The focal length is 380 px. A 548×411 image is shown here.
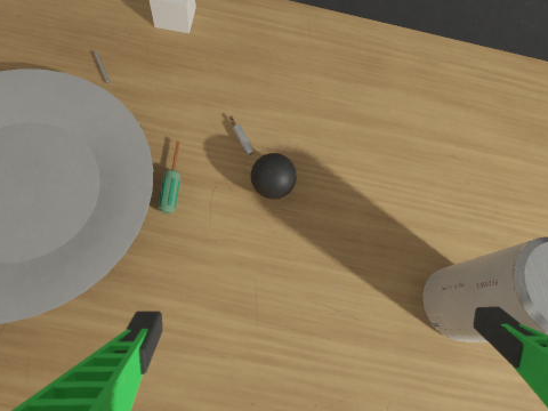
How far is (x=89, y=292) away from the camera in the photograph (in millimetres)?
314

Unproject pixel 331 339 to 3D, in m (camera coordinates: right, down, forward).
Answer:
(0.050, 0.116, 0.330)

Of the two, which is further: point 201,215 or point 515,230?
point 515,230

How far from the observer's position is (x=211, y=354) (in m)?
0.312

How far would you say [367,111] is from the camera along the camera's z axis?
41.6 centimetres

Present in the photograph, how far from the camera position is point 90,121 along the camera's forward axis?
0.356m

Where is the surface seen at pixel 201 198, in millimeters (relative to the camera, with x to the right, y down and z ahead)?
(-69, -7, 356)

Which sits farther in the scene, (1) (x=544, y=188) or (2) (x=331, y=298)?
(1) (x=544, y=188)

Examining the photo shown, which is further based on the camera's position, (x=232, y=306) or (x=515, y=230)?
(x=515, y=230)

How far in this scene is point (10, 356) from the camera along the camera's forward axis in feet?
0.954

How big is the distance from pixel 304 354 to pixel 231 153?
7.82 inches

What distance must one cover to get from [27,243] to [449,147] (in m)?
0.422

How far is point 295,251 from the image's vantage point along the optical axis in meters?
0.352

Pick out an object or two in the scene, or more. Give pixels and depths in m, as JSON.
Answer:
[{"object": "plug", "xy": [242, 137], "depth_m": 0.373}, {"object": "can", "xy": [525, 289], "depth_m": 0.238}, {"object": "screwdriver", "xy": [170, 187], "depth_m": 0.339}, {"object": "ball", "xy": [273, 176], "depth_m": 0.329}, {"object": "block", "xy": [172, 14], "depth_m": 0.395}, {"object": "plate", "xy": [15, 195], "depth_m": 0.329}]

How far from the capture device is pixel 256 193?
0.366 meters

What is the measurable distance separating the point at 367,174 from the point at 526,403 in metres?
0.244

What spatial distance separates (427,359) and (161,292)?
0.785 ft

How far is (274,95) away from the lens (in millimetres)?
406
